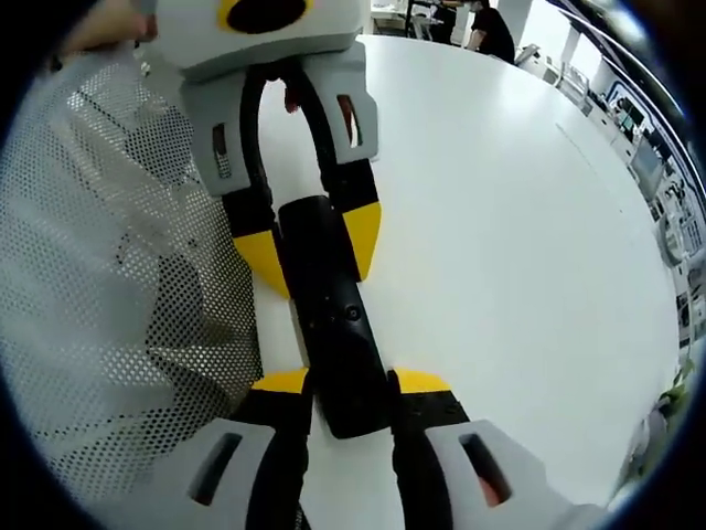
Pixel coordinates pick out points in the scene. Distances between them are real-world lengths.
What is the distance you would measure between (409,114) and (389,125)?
0.132ft

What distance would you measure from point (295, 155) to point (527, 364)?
25.9 centimetres

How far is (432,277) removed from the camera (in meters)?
0.149

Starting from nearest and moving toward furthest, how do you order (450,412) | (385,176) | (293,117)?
(450,412), (385,176), (293,117)

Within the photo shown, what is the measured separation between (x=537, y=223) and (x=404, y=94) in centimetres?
23.0

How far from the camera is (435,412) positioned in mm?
65

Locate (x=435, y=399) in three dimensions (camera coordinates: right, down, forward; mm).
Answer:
(31, 49, 72)

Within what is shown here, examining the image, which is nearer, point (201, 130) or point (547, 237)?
point (201, 130)

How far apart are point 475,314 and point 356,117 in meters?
0.138

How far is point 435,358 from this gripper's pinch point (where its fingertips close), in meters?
0.040

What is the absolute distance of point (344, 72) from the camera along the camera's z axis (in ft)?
0.265

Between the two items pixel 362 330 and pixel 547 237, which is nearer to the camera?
pixel 362 330

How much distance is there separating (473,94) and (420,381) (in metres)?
0.416

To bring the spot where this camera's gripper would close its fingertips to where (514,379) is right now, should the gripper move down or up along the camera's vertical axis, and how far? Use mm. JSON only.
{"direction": "down", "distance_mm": 24}

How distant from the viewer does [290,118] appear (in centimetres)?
21.7

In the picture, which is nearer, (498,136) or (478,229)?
(478,229)

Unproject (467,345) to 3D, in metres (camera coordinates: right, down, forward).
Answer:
(0.075, 0.051, 0.132)

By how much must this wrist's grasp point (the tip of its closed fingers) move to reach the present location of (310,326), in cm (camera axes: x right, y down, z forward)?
(-3.3, -2.3, -0.5)

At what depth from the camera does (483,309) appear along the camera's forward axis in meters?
0.140

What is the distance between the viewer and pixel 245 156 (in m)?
0.091

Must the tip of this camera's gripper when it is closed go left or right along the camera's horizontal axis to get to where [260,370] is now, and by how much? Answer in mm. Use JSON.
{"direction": "left", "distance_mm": 68}

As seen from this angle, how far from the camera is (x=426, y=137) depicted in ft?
0.674

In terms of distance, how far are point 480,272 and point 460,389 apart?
0.083 m

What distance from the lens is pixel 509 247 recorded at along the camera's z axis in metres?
0.159

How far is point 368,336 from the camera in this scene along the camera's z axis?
0.400 ft

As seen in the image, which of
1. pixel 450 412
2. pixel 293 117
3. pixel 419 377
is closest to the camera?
pixel 450 412

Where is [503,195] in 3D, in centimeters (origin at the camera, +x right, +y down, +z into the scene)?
(14.4, -6.6, 17.9)
